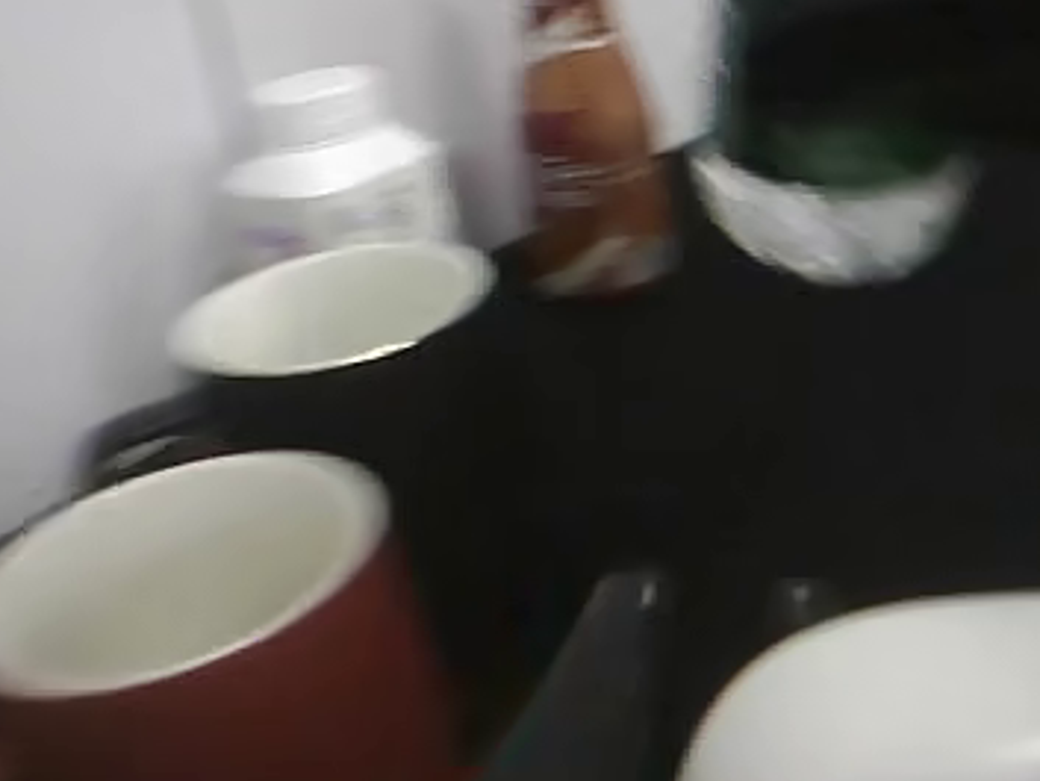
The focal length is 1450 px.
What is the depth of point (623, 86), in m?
0.59
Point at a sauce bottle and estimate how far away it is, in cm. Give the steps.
Position in the image: (578, 89)
Opposite edges: (523, 96), (640, 88)
Apparent size = sqrt((640 - 523)^2 + (96 - 88)^2) = 117 px
Actual size: about 4.8 cm
Distance from the camera = focal length * actual size / apparent size = 1450 * 4.8 / 117 = 59.5 cm
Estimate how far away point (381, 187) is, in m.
0.53
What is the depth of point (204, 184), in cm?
56.0
